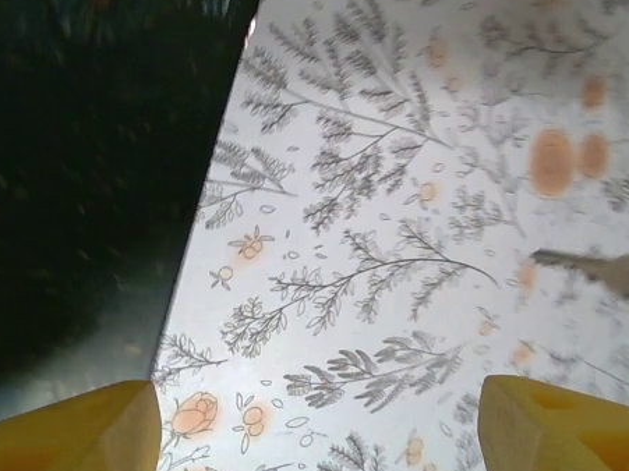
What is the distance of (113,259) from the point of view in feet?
0.363

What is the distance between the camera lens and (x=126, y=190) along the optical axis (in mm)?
110

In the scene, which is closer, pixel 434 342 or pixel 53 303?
pixel 53 303

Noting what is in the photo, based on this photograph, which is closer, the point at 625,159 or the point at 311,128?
the point at 311,128

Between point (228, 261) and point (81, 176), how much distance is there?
0.378ft

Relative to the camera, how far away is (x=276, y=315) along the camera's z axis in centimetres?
23.3

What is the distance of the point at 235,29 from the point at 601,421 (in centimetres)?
9.9

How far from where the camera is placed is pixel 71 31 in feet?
0.327

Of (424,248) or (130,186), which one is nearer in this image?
(130,186)

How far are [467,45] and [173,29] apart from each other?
19.7cm

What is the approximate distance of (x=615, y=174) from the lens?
13.72 inches

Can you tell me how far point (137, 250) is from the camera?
11.3cm

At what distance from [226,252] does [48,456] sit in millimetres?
147

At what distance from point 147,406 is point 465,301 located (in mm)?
229

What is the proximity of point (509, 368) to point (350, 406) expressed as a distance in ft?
0.369

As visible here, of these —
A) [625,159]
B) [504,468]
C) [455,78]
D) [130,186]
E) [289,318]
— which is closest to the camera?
[504,468]

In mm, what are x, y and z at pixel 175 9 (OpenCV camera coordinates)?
(-29, -47, 109)

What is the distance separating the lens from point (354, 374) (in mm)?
260

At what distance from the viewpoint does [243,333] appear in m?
0.226

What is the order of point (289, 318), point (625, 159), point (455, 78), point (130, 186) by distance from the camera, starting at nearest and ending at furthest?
1. point (130, 186)
2. point (289, 318)
3. point (455, 78)
4. point (625, 159)

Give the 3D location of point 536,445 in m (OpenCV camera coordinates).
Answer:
(0.029, 0.028, 0.074)

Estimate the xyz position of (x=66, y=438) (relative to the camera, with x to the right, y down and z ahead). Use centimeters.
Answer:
(-3.2, 2.6, 7.2)

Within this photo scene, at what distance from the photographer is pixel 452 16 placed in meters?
0.258
